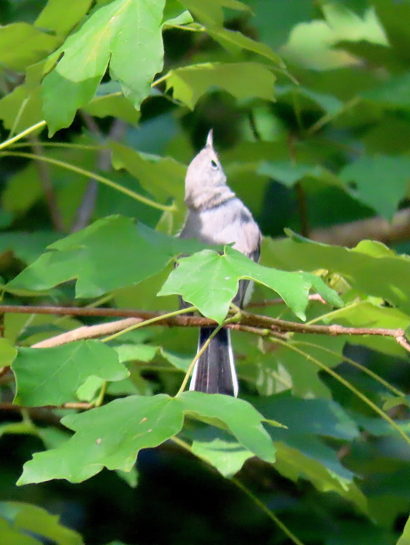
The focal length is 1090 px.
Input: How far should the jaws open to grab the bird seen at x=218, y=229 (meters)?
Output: 0.036 meters
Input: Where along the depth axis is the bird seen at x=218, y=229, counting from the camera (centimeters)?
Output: 50.6 centimeters
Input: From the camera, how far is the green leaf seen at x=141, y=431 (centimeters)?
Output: 34.1 centimeters
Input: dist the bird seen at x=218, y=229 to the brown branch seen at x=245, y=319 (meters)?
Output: 0.136 meters
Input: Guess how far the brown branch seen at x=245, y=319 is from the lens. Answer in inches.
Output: 14.8 inches
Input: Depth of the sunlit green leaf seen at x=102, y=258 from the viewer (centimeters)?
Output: 39.1 centimeters
